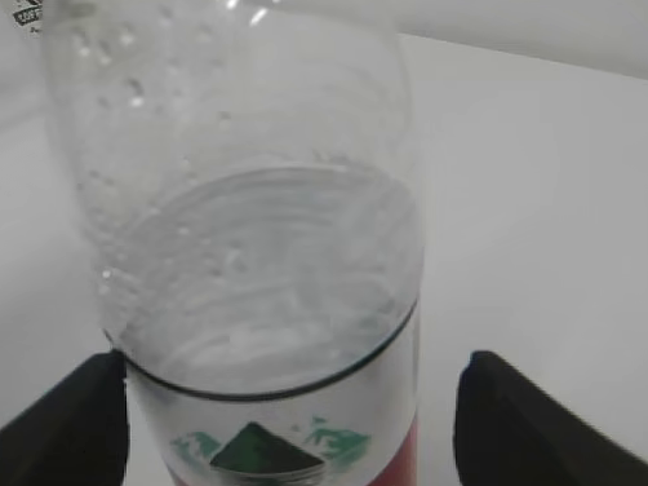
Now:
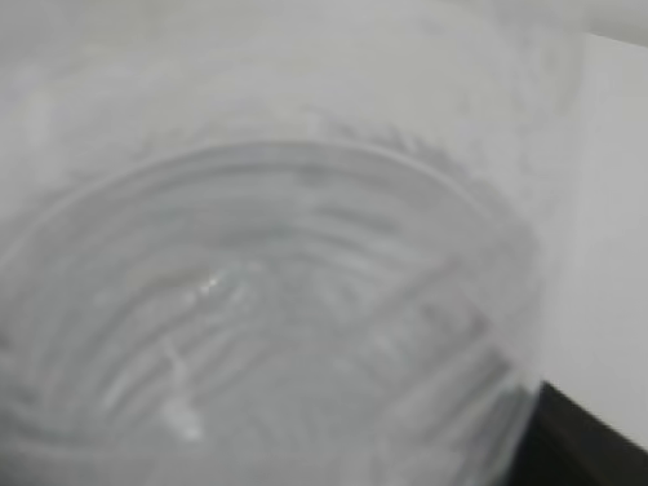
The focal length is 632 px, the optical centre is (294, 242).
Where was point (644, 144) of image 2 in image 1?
[550, 142]
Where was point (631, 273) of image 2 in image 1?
[546, 244]
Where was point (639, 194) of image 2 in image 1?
[548, 182]
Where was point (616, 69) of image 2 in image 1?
[524, 82]
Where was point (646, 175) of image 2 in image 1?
[553, 166]
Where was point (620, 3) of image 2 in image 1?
[522, 26]
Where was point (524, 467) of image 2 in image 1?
on the gripper
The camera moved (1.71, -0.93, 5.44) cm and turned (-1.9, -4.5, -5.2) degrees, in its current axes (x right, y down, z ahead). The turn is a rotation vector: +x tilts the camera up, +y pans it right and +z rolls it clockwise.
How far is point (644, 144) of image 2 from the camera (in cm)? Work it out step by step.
Same point in image 1: (550, 142)
Lens distortion: small
With the camera's turn undone = (550, 142) rotated by (1.9, 4.5, 5.2) degrees = (621, 143)
Parallax in x = 621 − 644 = -23 px
Pixels from centre = 621 − 294 = 327 px
Depth = (focal length × move right − pixels from centre × move ahead) / parallax = (632 × 1.71 − 327 × 5.44) / (-23) = (1080.72 − 1778.88) / (-23) = -698.16 / (-23) = 30.4 cm
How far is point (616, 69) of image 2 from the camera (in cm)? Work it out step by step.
Same point in image 1: (524, 82)
Lens distortion: small
With the camera's turn undone = (524, 82) rotated by (1.9, 4.5, 5.2) degrees = (600, 79)
Parallax in x = 600 − 616 = -16 px
Pixels from centre = 600 − 294 = 306 px
Depth = (focal length × move right − pixels from centre × move ahead) / parallax = (632 × 1.71 − 306 × 5.44) / (-16) = (1080.72 − 1664.64) / (-16) = -583.92 / (-16) = 36.5 cm
